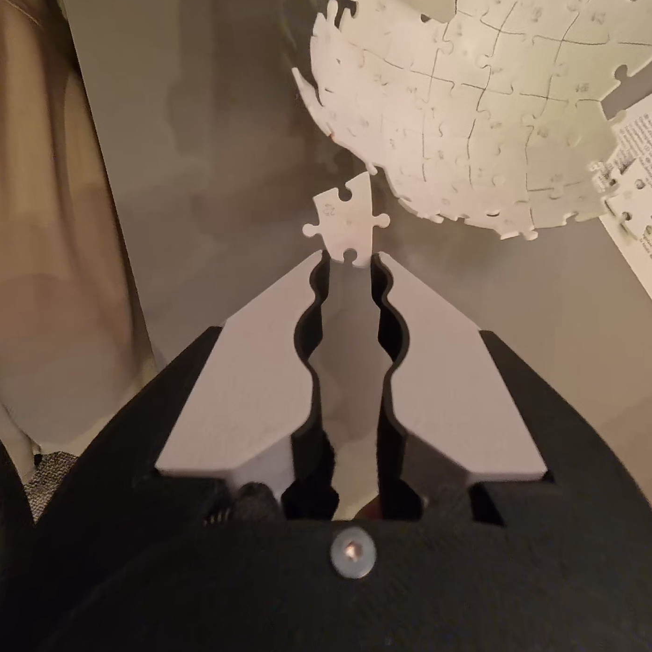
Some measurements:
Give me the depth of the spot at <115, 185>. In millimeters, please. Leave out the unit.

184

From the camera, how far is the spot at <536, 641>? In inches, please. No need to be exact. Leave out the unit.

2

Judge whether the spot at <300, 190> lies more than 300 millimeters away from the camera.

No

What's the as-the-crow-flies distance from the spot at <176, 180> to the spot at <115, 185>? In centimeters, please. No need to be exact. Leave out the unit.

3

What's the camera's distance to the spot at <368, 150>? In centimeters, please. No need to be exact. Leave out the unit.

15

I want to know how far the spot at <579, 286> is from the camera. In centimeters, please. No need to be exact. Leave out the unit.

19

